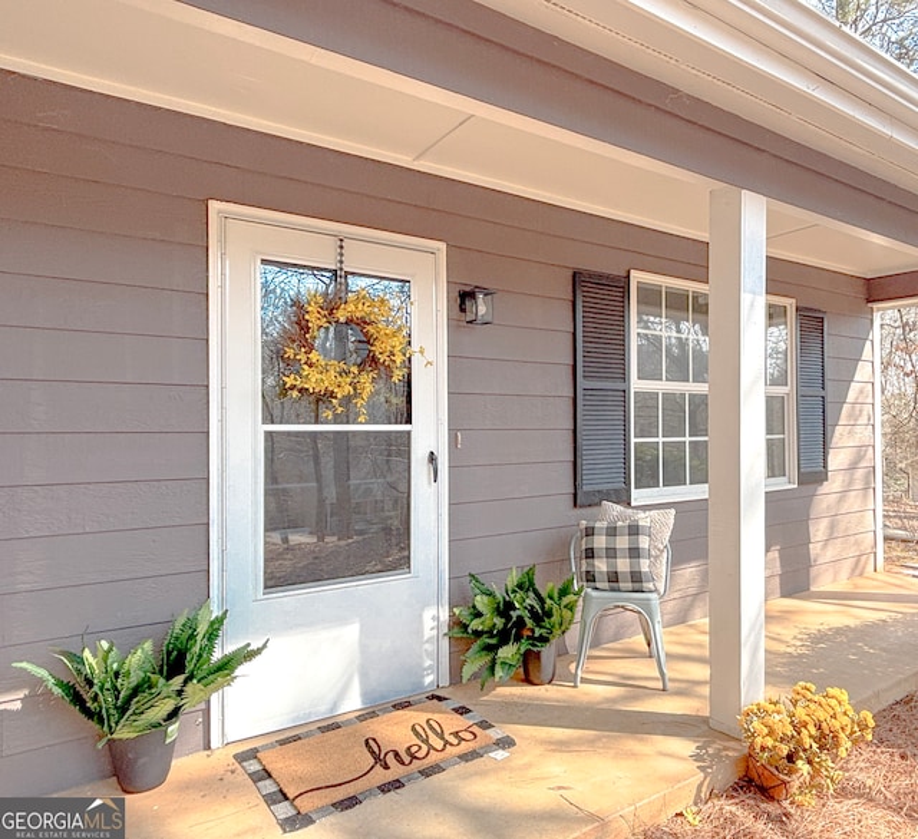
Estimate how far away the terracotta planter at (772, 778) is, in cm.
209.2
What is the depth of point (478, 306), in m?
2.938
